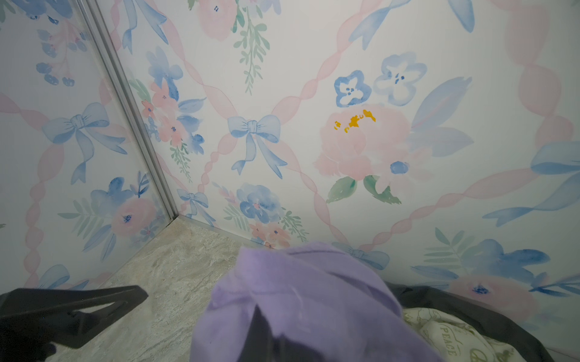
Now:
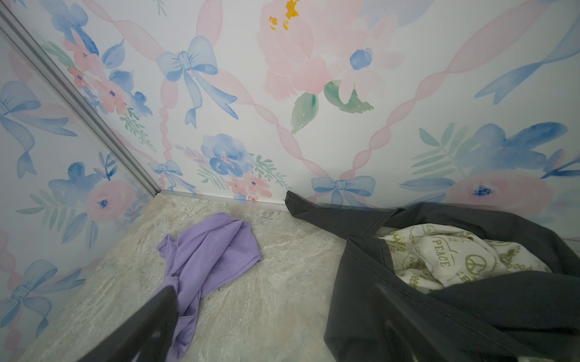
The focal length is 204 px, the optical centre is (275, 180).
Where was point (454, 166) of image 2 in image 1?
[459, 263]
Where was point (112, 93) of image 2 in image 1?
[174, 129]
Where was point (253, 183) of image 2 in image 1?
[275, 232]
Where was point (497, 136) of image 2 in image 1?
[496, 250]
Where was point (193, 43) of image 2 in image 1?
[266, 118]
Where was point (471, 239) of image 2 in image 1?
[472, 333]
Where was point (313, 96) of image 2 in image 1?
[353, 181]
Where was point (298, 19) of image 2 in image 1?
[358, 129]
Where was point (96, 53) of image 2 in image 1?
[175, 99]
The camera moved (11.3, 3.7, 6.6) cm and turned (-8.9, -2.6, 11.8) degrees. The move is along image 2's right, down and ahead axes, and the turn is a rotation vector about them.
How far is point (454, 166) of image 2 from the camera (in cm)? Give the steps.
In image 1: (459, 263)
Lens distortion: small
Corrected for the turn = (459, 263) rotated by (8.9, 2.6, -11.8) degrees = (480, 191)
Shift in x = 480 - 454 = 26 px
Pixels from centre = 480 - 275 = 205 px
Depth = (focal length * move right - pixels from centre * move ahead) / shift = (204 * 11.3 - 205 * 6.6) / 26 = (2305.2 - 1353) / 26 = 952.2 / 26 = 36.6 cm
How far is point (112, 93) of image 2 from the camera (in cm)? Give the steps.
In image 1: (174, 129)
Lens distortion: small
Corrected for the turn = (174, 129) rotated by (8.9, 2.6, -11.8) degrees = (169, 117)
Shift in x = 169 - 112 = 57 px
Pixels from centre = 169 - 275 = -106 px
Depth = (focal length * move right - pixels from centre * move ahead) / shift = (204 * 11.3 - (-106) * 6.6) / 57 = (2305.2 - (-699.6)) / 57 = 3004.8 / 57 = 52.7 cm
